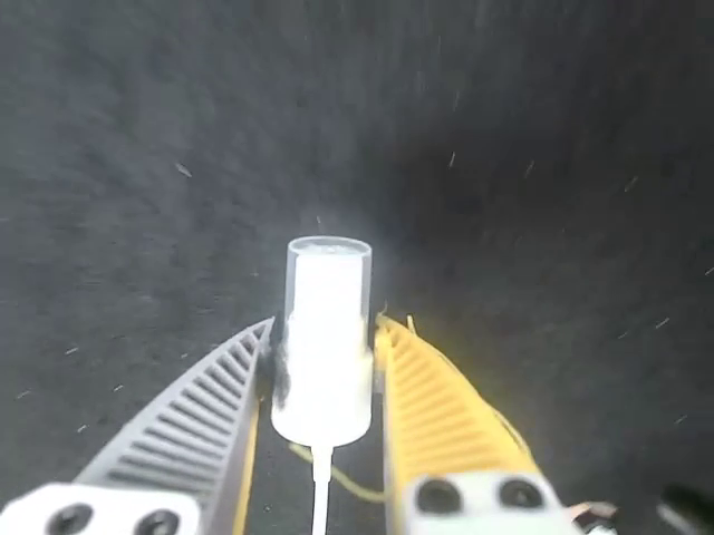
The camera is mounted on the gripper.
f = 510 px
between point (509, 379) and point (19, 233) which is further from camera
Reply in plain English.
Point (509, 379) is more distant.
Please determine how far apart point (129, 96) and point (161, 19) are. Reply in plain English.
I'd say 2.4 centimetres.
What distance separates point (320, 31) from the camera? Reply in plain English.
13.8 centimetres, roughly.
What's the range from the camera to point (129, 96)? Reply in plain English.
It's roughly 14.7 centimetres from the lens.
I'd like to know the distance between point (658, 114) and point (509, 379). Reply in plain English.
My estimate is 10.5 centimetres.
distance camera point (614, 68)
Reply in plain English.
Somewhere near 14.5 centimetres.
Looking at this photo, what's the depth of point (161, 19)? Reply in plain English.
About 13.6 centimetres.
